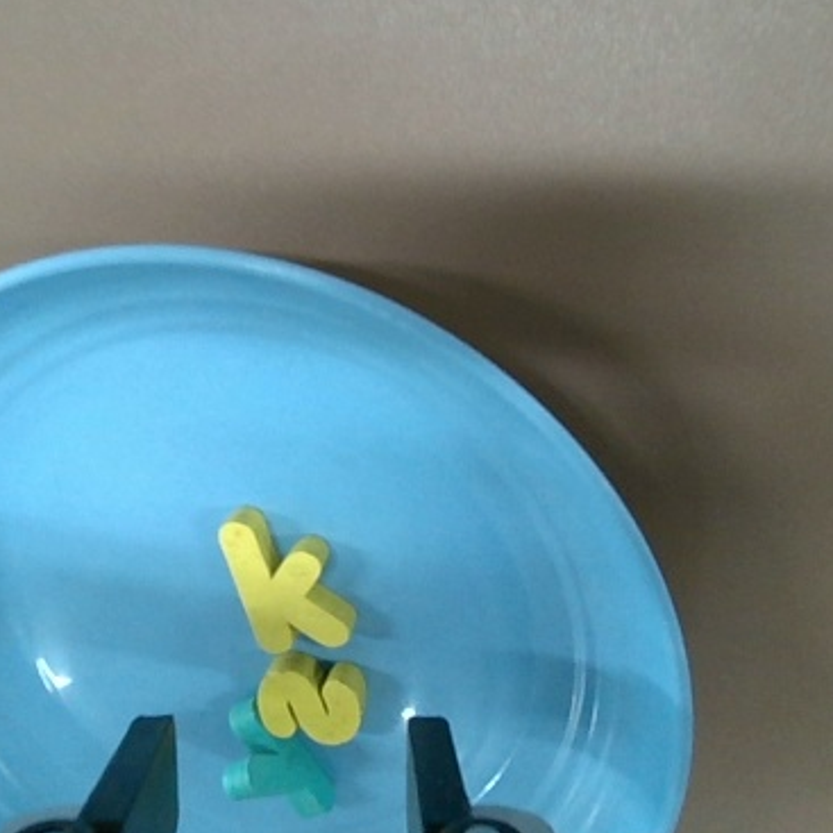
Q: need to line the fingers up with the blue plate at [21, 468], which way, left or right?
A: Left, I think.
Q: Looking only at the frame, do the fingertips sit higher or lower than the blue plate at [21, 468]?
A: The fingertips are lower in the frame.
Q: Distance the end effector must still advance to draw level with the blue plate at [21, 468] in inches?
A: Roughly 1.6 inches ahead of the tips.
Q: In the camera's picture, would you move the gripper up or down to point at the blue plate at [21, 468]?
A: Head up to aim at the blue plate at [21, 468].
